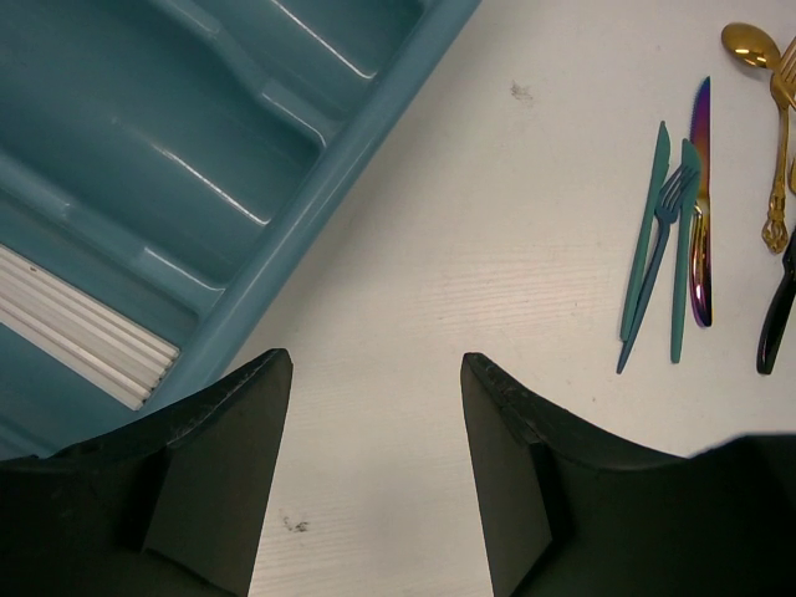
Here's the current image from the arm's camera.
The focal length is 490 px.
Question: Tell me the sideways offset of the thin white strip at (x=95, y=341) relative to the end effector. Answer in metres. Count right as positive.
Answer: -0.174

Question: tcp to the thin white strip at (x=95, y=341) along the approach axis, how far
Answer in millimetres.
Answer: 85

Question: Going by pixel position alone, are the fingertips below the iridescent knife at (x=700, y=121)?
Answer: yes

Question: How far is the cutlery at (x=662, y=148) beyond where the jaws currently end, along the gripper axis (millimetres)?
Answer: 274

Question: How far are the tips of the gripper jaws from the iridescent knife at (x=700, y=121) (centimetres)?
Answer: 41.1

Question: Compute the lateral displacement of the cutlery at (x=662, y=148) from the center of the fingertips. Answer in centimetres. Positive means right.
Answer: 22.7

